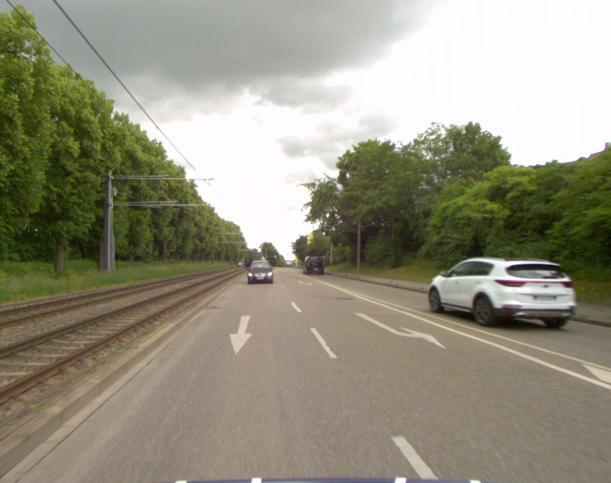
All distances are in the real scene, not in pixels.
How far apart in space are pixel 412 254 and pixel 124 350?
34.5m

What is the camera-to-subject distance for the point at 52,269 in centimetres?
2516

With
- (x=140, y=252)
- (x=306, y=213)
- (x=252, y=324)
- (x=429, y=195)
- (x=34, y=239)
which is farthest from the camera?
(x=306, y=213)

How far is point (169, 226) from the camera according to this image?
5324cm

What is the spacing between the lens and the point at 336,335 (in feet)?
30.1

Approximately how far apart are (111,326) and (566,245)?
18.3 m

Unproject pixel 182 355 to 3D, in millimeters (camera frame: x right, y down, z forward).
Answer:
(-2289, 2088, 7482)

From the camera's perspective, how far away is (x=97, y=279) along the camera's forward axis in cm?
2394

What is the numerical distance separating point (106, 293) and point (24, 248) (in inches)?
281

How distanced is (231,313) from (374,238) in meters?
38.5

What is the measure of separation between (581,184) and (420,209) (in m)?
23.7

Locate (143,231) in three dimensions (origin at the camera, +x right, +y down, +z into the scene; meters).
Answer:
(-16.78, -1.03, 41.86)

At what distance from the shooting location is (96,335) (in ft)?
33.7

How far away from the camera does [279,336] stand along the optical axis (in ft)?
30.2

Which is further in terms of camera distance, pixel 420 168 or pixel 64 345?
pixel 420 168

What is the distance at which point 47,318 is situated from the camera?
12354mm

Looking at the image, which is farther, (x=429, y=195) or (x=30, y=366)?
(x=429, y=195)

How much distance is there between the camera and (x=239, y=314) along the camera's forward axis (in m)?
13.2

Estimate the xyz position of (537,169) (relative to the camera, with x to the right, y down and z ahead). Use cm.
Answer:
(1110, -343, 2268)

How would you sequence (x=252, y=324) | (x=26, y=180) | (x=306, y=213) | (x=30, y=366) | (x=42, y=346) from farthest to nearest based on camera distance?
(x=306, y=213) → (x=26, y=180) → (x=252, y=324) → (x=42, y=346) → (x=30, y=366)

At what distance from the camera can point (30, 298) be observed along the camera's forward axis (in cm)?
1656

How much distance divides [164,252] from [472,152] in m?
40.0

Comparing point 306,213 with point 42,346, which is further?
point 306,213
